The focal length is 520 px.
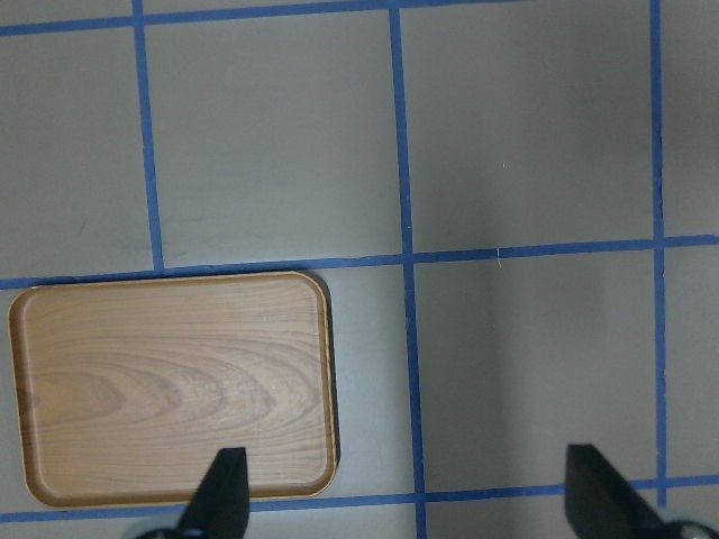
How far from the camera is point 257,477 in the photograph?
1.704 ft

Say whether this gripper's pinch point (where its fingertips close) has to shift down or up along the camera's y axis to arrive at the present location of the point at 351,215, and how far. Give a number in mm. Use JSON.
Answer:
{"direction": "up", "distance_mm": 110}

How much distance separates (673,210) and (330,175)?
332mm

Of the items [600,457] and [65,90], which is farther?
[65,90]

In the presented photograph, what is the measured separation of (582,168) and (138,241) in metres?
0.434

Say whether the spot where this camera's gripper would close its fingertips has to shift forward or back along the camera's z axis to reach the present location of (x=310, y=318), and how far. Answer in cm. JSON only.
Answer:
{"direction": "forward", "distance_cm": 34.8}

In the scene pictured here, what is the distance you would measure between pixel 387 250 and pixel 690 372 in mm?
322

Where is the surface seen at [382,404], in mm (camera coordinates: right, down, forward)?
(18, 135, 515)

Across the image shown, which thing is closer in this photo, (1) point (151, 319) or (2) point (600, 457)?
(2) point (600, 457)

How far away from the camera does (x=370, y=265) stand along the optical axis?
50.6 cm

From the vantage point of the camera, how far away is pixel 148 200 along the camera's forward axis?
1.651 feet

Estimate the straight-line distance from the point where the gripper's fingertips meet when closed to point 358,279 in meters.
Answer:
0.350

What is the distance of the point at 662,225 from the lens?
0.501m

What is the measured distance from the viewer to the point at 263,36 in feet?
1.612

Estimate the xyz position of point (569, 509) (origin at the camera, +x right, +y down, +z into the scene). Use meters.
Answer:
(0.057, 0.067, 0.145)

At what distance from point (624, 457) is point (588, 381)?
0.086 m

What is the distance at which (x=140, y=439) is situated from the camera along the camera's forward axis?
20.39 inches

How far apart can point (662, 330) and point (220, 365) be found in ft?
1.425

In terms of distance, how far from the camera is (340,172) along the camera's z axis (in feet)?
1.641

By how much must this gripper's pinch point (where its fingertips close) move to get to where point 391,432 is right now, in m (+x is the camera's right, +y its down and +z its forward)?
(0.015, 0.105, 0.356)

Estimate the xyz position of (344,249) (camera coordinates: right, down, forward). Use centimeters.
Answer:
(-2.0, -1.8, 50.5)

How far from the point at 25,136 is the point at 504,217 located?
0.469 meters

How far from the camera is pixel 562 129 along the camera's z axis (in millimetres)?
496

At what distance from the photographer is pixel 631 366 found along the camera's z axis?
1.673 feet
